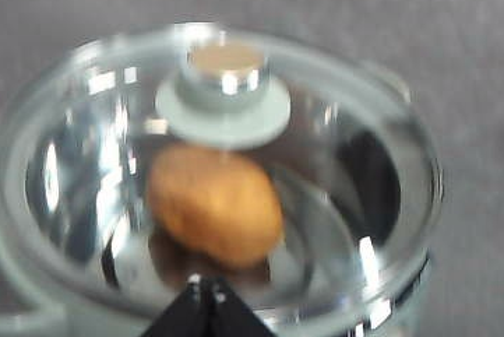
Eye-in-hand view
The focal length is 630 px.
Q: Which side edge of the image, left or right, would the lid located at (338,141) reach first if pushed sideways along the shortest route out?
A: Right.
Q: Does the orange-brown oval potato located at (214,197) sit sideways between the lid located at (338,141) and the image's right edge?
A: No.
